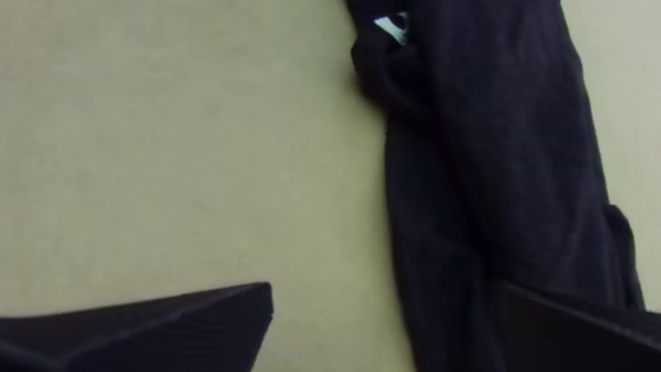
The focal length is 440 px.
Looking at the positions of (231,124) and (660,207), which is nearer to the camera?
(231,124)

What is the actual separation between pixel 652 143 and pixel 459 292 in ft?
0.677

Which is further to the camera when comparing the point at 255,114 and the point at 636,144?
the point at 636,144

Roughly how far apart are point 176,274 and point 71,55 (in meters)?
0.126

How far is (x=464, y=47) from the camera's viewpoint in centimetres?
18.6

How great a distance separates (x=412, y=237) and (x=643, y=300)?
0.521 feet

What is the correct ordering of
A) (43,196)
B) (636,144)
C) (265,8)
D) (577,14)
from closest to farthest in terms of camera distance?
(43,196) < (265,8) < (636,144) < (577,14)

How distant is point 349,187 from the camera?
0.650 feet

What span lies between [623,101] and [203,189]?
11.14 inches

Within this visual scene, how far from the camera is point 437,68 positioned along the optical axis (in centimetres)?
18.3

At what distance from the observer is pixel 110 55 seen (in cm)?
19.5

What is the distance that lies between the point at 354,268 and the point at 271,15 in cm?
13.7

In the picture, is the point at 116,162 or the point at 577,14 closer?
the point at 116,162

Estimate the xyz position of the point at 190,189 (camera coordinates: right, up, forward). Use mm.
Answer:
(-61, -1, 184)

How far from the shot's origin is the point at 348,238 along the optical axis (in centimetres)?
19.0

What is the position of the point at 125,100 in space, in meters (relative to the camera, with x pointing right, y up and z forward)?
(-0.098, 0.040, 0.190)

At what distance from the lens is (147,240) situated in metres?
0.173

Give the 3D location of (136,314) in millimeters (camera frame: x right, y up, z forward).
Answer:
(-35, -22, 70)

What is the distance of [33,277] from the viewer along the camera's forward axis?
0.156 metres

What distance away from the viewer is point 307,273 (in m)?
0.182

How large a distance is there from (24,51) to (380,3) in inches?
7.78

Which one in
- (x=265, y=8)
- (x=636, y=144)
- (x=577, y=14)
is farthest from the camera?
(x=577, y=14)

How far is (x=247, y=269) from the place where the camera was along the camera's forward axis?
178 mm
